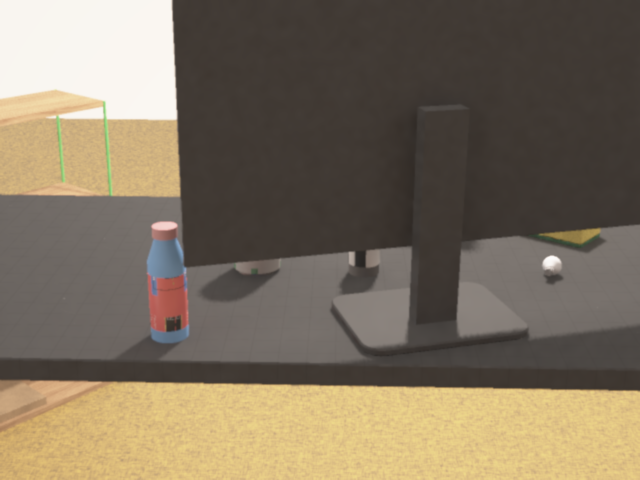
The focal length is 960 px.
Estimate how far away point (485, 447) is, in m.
2.41
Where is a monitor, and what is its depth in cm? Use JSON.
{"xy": [404, 141], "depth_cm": 113.5}
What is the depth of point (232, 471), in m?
2.30
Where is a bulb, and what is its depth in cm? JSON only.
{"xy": [552, 266], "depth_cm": 136.0}
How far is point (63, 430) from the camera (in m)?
2.47
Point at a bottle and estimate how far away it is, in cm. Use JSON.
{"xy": [167, 285], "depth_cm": 113.6}
